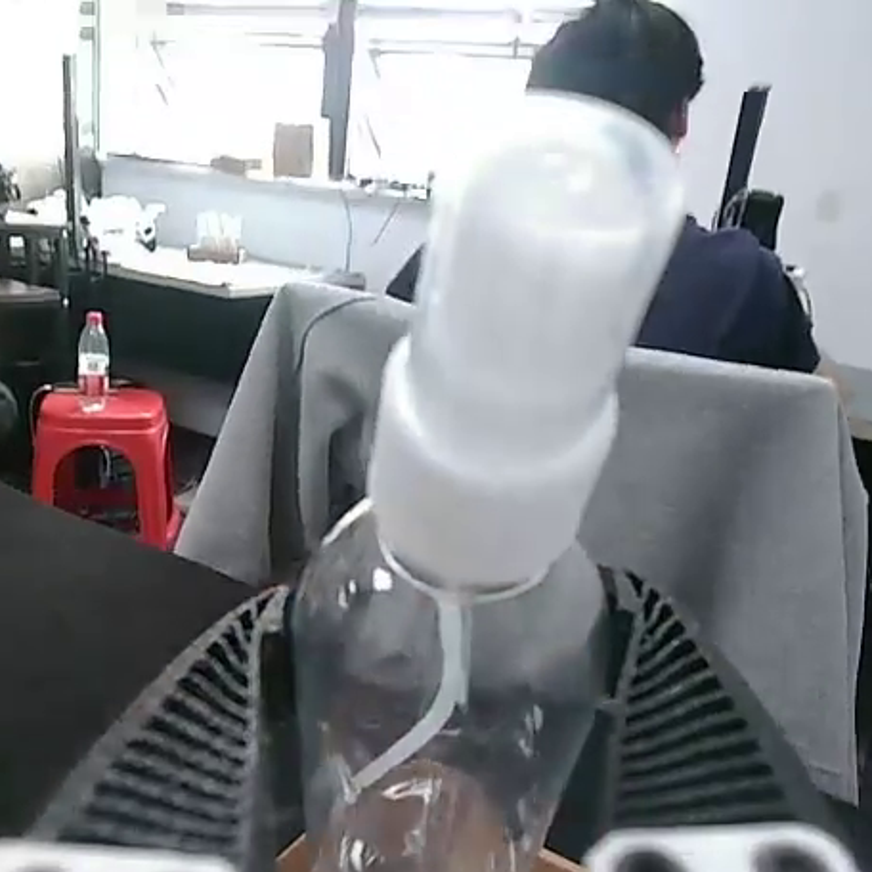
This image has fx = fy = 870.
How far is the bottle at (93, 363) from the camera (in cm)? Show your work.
True span ≈ 13.3 cm
Edge pixels: (93, 312), (93, 410)
Apparent span = 410 - 312 = 98 px
Distance = focal length * true span / apparent span = 870 * 13.3 / 98 = 118.1 cm
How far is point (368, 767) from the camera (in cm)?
11.2
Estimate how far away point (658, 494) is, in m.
0.493
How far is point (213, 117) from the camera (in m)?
1.633
